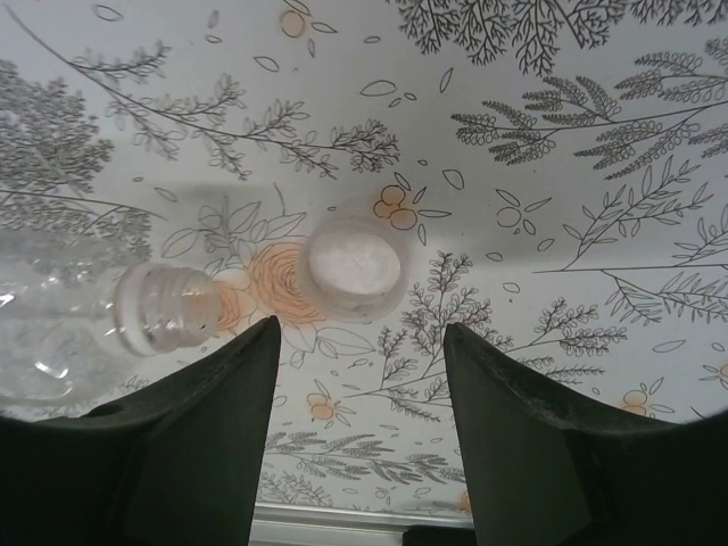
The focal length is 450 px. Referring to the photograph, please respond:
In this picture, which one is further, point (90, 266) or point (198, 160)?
point (90, 266)

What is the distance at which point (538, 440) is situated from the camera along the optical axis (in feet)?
0.222

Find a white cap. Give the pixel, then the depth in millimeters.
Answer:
(355, 267), 172 millimeters

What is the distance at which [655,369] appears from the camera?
18.3cm

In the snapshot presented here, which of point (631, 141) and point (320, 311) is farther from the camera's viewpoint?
point (320, 311)

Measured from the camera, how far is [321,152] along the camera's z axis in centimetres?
15.3

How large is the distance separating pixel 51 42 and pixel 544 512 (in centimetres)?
18.7

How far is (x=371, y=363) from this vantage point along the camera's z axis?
0.197 m

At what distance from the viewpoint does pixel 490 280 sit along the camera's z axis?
0.170 m

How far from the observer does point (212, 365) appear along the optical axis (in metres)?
0.100

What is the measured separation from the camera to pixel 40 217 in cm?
17.8

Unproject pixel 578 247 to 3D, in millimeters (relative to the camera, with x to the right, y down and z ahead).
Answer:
(76, -9, 160)

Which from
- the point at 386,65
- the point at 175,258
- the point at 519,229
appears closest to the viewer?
the point at 386,65

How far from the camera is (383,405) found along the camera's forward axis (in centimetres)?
20.9

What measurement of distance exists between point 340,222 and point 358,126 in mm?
35

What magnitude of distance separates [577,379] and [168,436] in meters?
0.173

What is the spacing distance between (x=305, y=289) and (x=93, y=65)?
105 mm

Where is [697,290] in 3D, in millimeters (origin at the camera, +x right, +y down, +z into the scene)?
(122, 7, 163)
